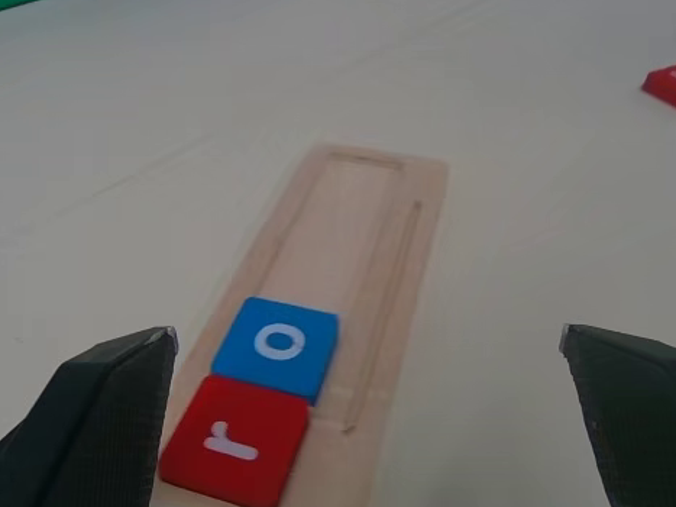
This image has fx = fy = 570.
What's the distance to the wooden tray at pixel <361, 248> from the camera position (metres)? Depth: 0.204 m.
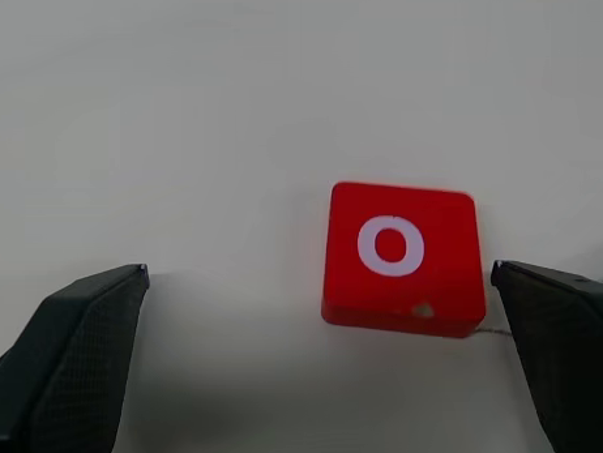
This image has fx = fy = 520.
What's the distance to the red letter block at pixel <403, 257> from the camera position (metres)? Depth: 0.105 m.
